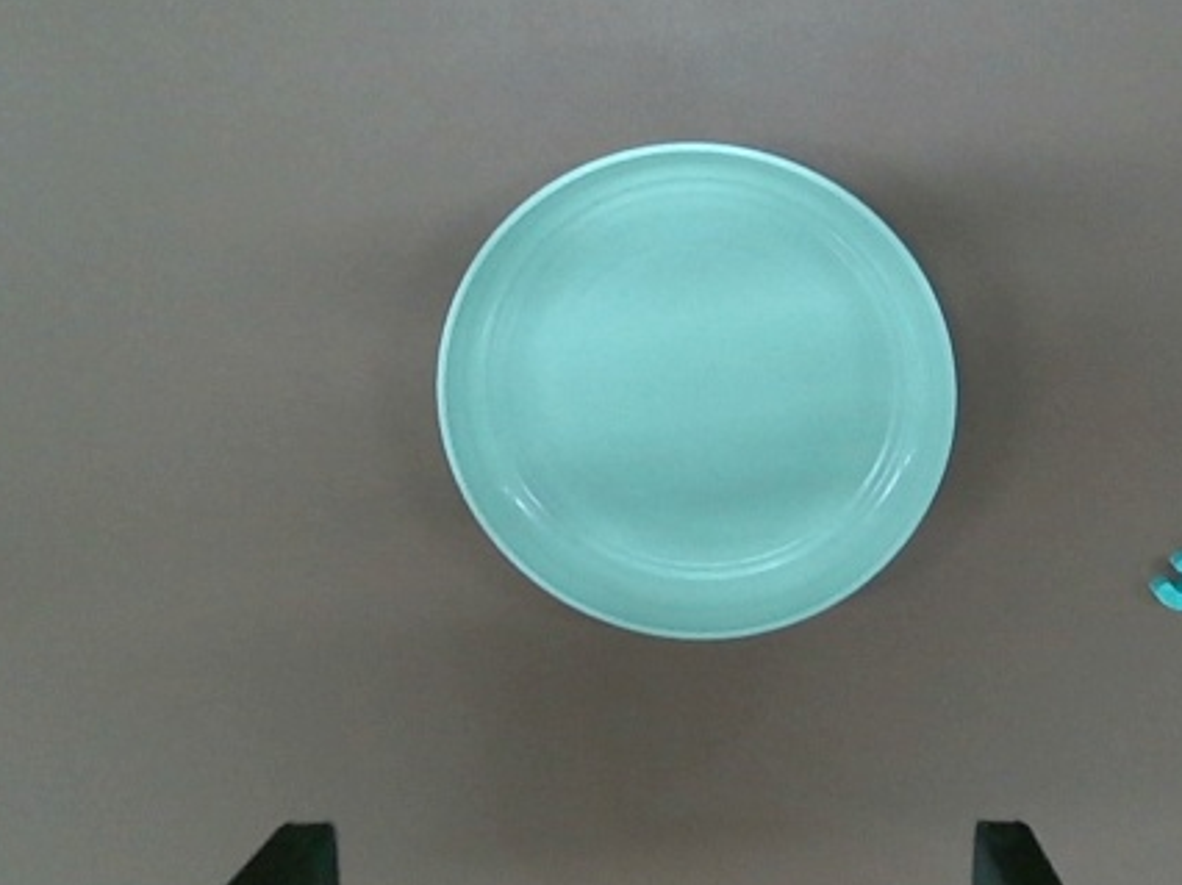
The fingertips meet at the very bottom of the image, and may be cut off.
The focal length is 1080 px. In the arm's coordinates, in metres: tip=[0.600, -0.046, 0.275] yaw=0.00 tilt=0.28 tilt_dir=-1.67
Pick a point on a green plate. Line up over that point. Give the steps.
Green plate: at (697, 370)
Spot straight below the gripper: (717, 345)
Gap right in the image ≈ -0.008 m
Gap up in the image ≈ -0.010 m
Image right, in the arm's axes = (cos(yaw), sin(yaw)) = (cos(0.00), sin(0.00)) = (1.000, 0.000)
Image up, in the arm's axes = (-sin(yaw), cos(yaw)) = (0.000, 1.000)
Move = gap right · image right + gap up · image up = -0.008 · (1.000, 0.000) + (-0.010) · (0.000, 1.000) = (-0.008, -0.010) m
New position = tip + move = (0.600, -0.046) + (-0.008, -0.010) = (0.592, -0.056) m
Length of the move = √((-0.008)² + (-0.010)²) = 0.013 m
Already lined up (within 0.02 m)? 0.013 < 0.02, so yes
